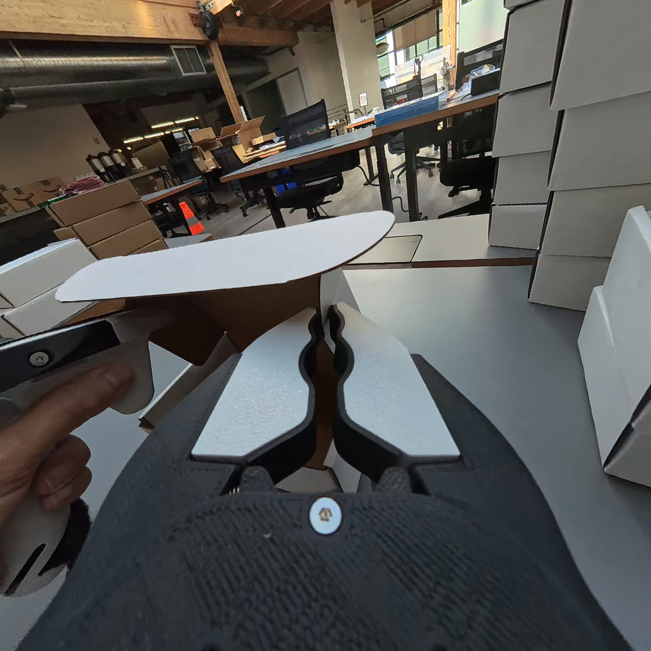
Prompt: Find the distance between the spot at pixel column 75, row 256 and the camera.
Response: 51.3 cm

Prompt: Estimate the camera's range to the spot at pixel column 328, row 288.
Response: 13.3 cm

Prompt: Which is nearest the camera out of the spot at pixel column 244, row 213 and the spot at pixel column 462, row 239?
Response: the spot at pixel column 462, row 239

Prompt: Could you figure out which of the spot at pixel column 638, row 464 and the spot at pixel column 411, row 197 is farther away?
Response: the spot at pixel column 411, row 197

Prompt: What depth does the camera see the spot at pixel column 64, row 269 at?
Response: 49.9 cm

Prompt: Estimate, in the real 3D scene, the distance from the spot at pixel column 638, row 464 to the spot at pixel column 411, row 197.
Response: 196.9 cm

